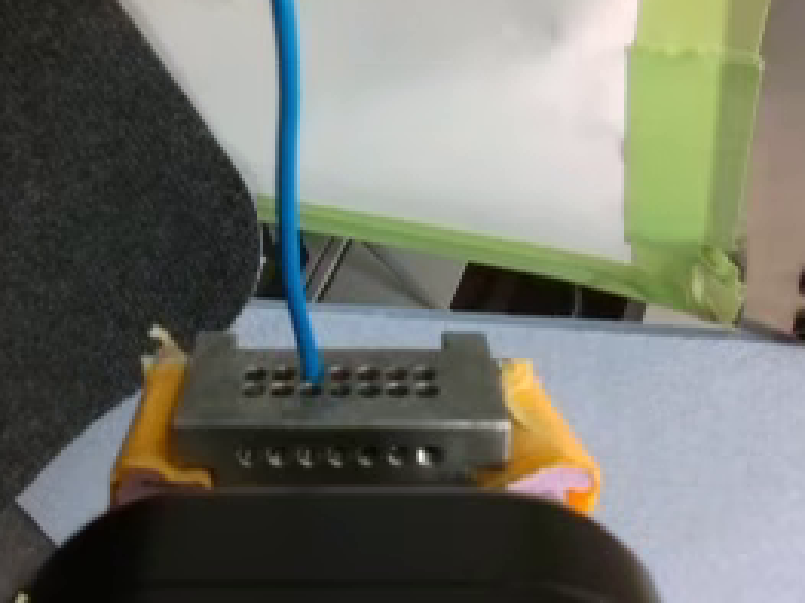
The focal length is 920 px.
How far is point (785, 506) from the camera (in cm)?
48.5
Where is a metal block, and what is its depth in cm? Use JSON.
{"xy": [402, 423], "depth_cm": 11.0}
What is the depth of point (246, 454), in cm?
11.2
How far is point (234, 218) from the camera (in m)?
0.47
